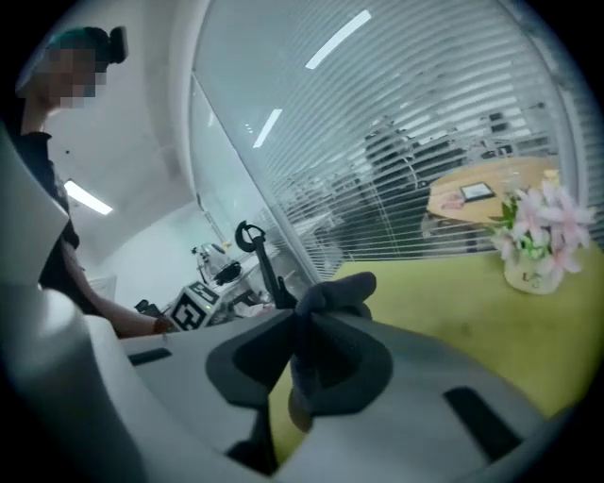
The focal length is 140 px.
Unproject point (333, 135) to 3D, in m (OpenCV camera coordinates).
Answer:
(0.091, -0.291, 0.344)

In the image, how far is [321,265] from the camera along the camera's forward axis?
2.507 feet

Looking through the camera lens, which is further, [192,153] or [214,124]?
[192,153]

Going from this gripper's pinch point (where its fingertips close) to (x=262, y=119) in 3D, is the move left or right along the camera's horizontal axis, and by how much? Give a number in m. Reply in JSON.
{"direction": "left", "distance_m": 0.144}

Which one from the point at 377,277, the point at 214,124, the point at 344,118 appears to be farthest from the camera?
the point at 214,124

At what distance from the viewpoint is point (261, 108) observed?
0.421 meters

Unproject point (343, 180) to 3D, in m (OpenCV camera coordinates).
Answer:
(0.131, -0.180, 0.411)

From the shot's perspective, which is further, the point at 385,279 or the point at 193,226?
the point at 193,226

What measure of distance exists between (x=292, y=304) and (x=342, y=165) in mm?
807

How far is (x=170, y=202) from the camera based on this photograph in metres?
2.627

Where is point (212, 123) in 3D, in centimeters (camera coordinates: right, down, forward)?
(-56.2, -73.9, 67.1)

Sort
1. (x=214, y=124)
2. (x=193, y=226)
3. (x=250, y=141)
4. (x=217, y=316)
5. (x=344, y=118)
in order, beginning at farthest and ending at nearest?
1. (x=193, y=226)
2. (x=214, y=124)
3. (x=250, y=141)
4. (x=344, y=118)
5. (x=217, y=316)

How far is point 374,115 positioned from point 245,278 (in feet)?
3.984

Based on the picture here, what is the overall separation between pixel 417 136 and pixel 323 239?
498mm

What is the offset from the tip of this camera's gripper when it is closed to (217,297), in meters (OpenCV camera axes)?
(-0.140, 0.050, 0.113)

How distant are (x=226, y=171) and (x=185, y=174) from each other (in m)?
2.519

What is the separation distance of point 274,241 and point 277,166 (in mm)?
539

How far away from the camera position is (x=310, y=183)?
1.643ft

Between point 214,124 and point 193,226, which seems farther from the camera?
point 193,226

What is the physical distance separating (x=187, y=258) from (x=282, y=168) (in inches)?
136.19

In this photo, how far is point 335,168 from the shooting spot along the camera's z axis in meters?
0.405

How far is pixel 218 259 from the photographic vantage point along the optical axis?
1.377m

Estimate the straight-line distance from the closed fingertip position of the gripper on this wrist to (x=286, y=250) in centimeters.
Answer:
77.4

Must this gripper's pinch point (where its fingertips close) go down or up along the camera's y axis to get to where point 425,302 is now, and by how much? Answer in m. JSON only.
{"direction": "down", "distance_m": 0.077}

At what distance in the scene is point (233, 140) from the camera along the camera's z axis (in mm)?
638

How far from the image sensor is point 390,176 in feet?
1.025

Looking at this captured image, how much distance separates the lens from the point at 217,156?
0.875 m
